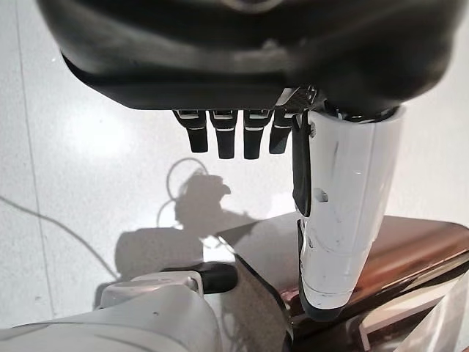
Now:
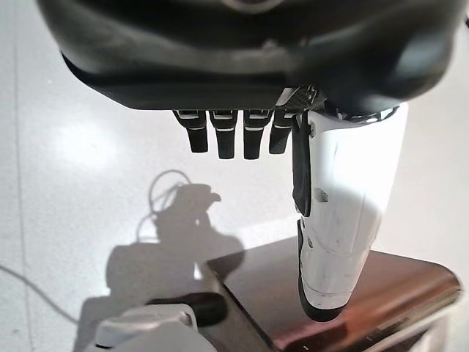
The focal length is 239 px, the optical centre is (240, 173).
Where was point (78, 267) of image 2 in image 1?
[93, 238]
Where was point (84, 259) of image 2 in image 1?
[98, 231]
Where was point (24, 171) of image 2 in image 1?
[36, 148]
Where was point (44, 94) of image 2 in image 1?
[49, 72]
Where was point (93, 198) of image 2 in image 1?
[103, 173]
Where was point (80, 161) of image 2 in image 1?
[88, 137]
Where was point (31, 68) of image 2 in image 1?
[35, 46]
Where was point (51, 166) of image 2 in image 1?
[61, 142]
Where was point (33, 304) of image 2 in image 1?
[53, 273]
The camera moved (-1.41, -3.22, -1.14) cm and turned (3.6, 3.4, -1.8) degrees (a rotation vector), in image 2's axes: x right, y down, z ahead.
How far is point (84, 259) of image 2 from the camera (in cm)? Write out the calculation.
Match in image 1: (98, 231)
Lens distortion: small
Without the rotation = (98, 231) rotated by (-3.6, -3.4, 1.8) degrees = (73, 245)
Disparity in y = 245 - 259 = -14 px
Pixels from centre = 245 - 173 = 72 px
Depth = (focal length * move down - pixels from centre * move ahead) / disparity = (239 * (-3.22) - 72 * (-1.14)) / (-14) = (-769.58 - (-82.08)) / (-14) = -687.5 / (-14) = 49.1 cm
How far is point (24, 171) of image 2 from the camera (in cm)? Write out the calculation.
Match in image 1: (36, 148)
Lens distortion: small
Without the rotation = (36, 148) rotated by (-3.6, -3.4, 1.8) degrees = (12, 155)
Disparity in y = 155 - 171 = -16 px
Pixels from centre = 155 - 173 = -18 px
Depth = (focal length * move down - pixels from centre * move ahead) / disparity = (239 * (-3.22) - (-18) * (-1.14)) / (-16) = (-769.58 - 20.52) / (-16) = -790.1 / (-16) = 49.4 cm
